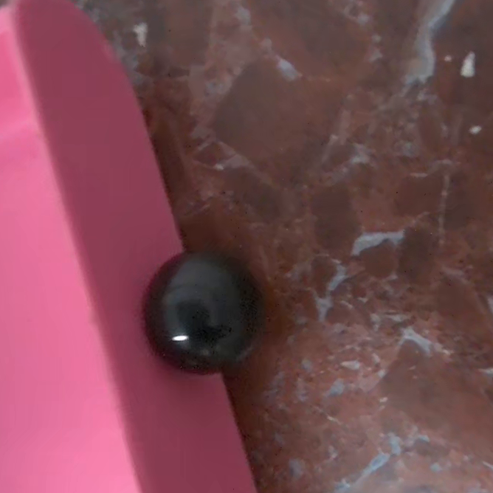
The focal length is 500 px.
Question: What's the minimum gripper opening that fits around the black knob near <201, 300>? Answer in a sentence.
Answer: It's about 2.9 cm across.

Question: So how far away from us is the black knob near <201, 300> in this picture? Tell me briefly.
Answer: About 11.9 cm from the camera.

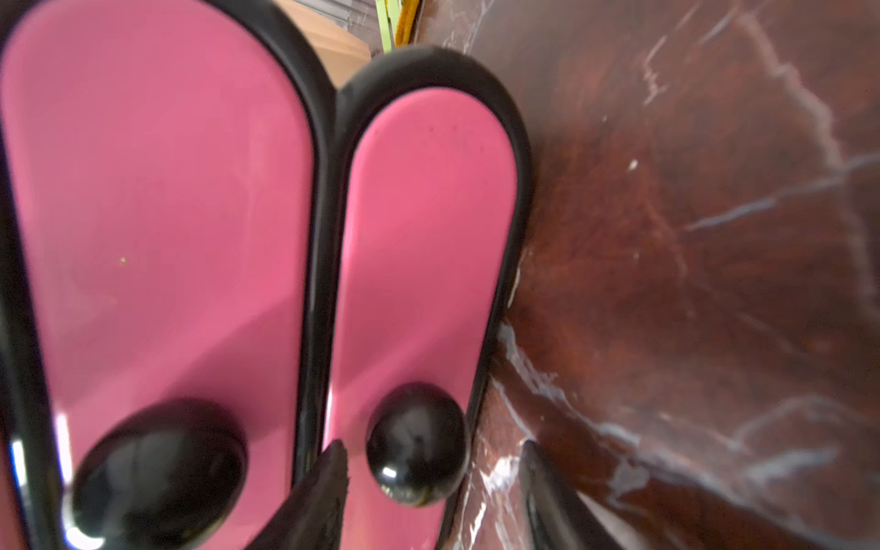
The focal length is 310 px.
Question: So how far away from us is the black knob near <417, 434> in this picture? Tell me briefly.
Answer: About 8.3 cm from the camera.

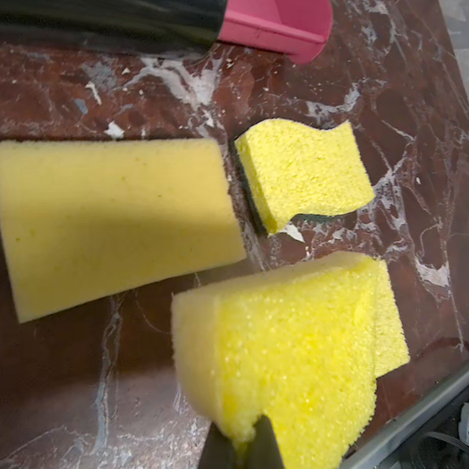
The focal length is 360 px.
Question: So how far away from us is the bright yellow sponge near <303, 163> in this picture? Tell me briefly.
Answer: About 25.5 cm from the camera.

